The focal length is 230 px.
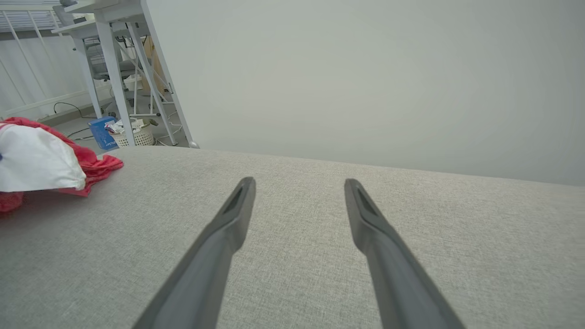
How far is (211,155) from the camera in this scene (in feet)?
1.513

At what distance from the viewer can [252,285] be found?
0.197 meters

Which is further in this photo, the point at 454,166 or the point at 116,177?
the point at 454,166

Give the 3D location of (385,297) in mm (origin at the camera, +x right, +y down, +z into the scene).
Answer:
(27, 38, 64)

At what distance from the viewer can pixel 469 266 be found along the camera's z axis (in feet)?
0.637

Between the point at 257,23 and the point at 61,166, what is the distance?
1.541 ft

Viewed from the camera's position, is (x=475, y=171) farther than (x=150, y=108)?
No

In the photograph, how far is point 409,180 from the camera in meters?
0.327

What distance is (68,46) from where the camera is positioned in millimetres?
2371

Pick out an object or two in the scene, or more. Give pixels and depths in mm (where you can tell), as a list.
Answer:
- plain pale wall (365, 68): 480 mm
- blue box (103, 132): 1553 mm
- cluttered white woven basket (143, 138): 1456 mm
- loose black floor cable (66, 103)

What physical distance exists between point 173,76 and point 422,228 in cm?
79.7

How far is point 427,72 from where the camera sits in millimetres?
439

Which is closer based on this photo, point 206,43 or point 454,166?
point 454,166

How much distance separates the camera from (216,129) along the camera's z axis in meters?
0.765

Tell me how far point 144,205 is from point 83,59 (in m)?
1.808

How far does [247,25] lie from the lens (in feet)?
1.769

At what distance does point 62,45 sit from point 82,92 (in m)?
0.519

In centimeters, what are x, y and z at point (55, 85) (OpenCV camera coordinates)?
(-259.3, -86.3, 235.7)
